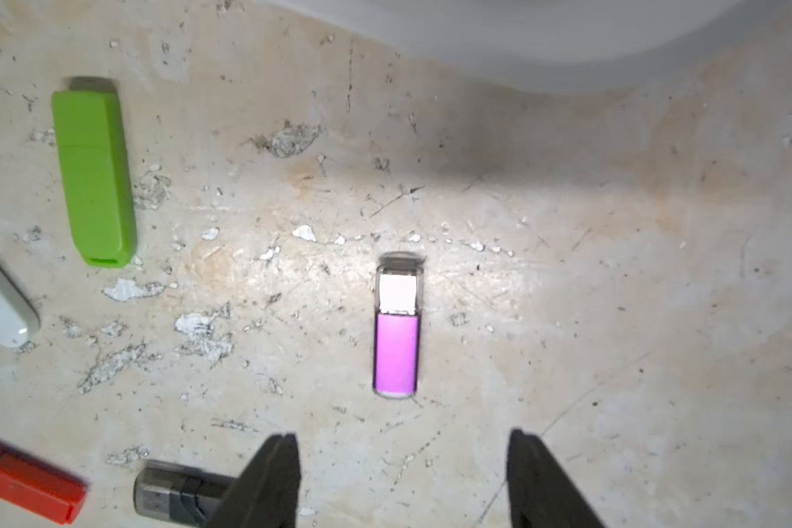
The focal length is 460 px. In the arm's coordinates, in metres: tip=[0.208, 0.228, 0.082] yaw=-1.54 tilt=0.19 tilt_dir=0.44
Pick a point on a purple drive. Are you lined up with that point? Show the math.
Purple drive: pixel (397, 268)
Spot straight below the gripper: (402, 294)
Gap right in the image ≈ -0.002 m
Gap up in the image ≈ 0.007 m
Image right, in the arm's axes = (cos(yaw), sin(yaw)) = (cos(-1.54), sin(-1.54)) = (0.031, -1.000)
Image up, in the arm's axes = (-sin(yaw), cos(yaw)) = (1.000, 0.031)
Move = gap right × image right + gap up × image up = -0.002 × (0.031, -1.000) + 0.007 × (1.000, 0.031) = (0.007, 0.002) m
Goal = tip + move = (0.208, 0.228) + (0.007, 0.002) = (0.215, 0.230) m
Length of the move = √(0.007² + 0.002²) = 0.007 m
Lined up (within 0.02 m)? 0.007 < 0.02, so yes
